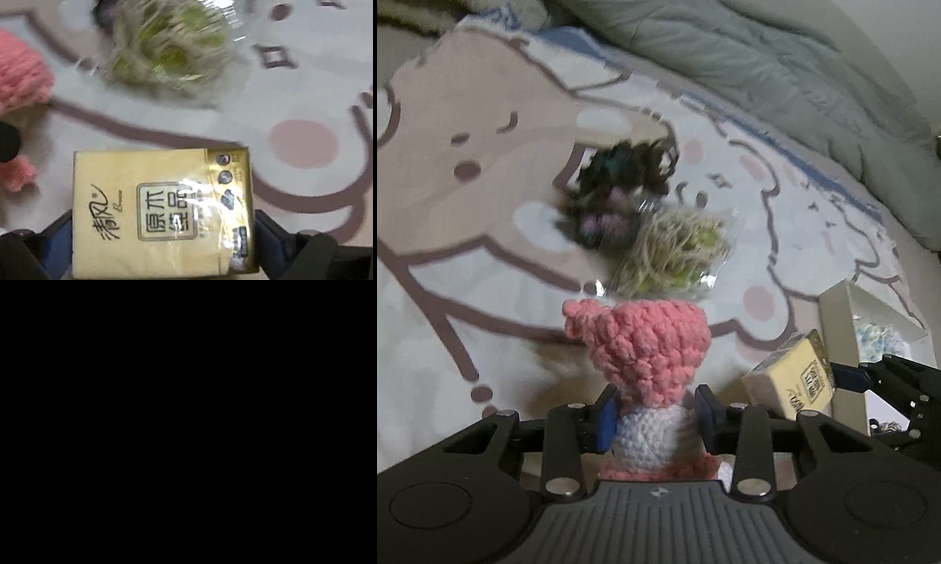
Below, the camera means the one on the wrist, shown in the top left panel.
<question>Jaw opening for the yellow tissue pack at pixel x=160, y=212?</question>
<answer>6.3 cm</answer>
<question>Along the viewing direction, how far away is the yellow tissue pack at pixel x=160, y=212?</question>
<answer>12.0 cm</answer>
